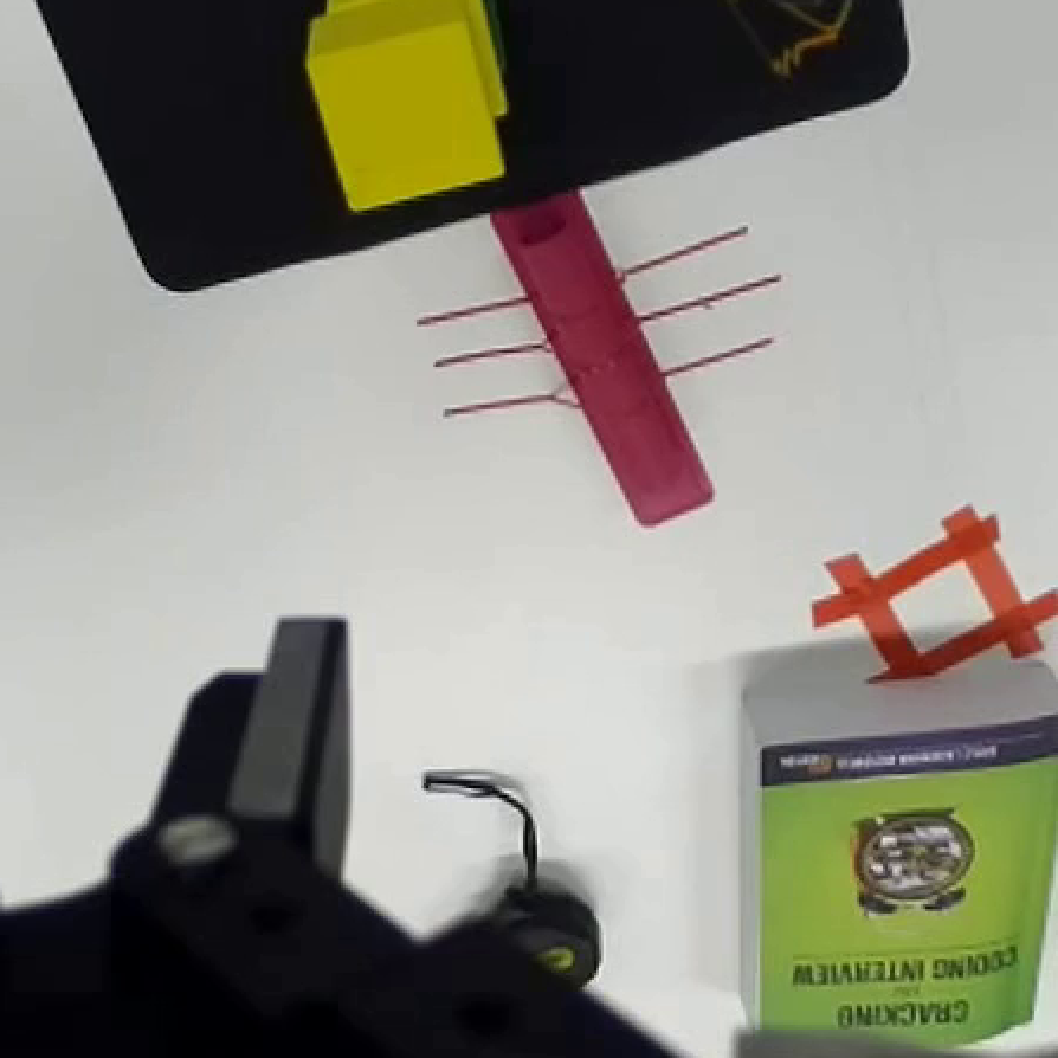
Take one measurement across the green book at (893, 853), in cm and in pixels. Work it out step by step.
True size ≈ 17.2 cm
Opposite edges: (745, 855), (1053, 852)
Apparent size = √((1053 - 745)² + (855 - 852)²) = 308 px
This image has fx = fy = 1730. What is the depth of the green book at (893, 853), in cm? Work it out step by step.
Distance = focal length × true size / apparent size = 1730 × 17.2 / 308 = 96.6 cm
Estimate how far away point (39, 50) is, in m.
0.750
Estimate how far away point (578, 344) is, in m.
0.816
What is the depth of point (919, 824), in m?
0.917
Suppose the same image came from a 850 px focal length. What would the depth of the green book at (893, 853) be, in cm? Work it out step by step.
Distance = focal length × true size / apparent size = 850 × 17.2 / 308 = 47.5 cm
